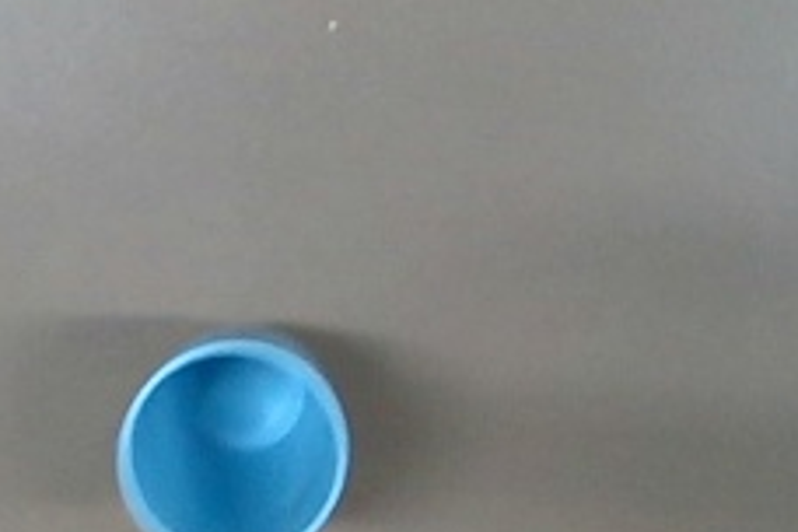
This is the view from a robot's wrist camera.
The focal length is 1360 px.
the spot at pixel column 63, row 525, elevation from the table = 0.0 cm
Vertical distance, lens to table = 56.6 cm
